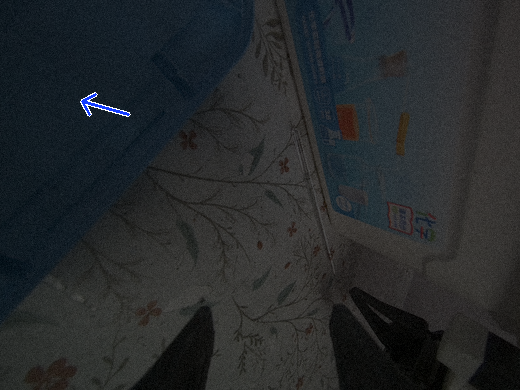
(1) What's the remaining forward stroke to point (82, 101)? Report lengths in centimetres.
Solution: 4.0 centimetres.
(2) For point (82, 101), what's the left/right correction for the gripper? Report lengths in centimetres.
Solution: Left by 8.1 centimetres.
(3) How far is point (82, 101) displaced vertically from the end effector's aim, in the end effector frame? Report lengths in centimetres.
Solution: Up by 7.9 centimetres.
